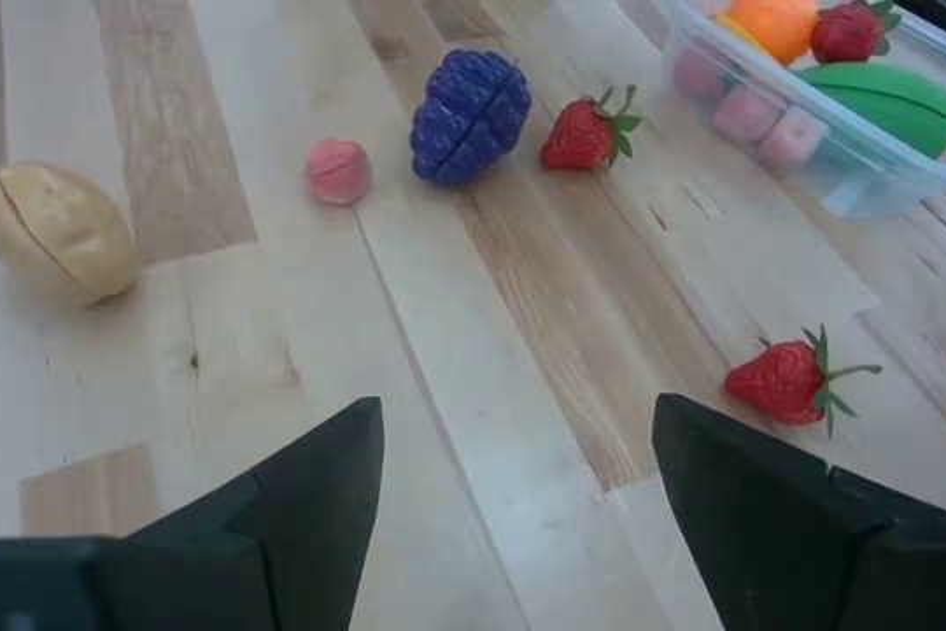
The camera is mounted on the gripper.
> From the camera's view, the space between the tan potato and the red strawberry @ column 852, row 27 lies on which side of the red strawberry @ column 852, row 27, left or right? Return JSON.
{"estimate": "left"}
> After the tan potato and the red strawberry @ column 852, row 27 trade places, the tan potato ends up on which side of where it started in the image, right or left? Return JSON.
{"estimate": "right"}
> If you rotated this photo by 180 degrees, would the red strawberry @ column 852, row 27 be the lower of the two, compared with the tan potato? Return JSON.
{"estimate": "yes"}
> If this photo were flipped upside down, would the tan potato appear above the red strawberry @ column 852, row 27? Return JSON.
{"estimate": "yes"}
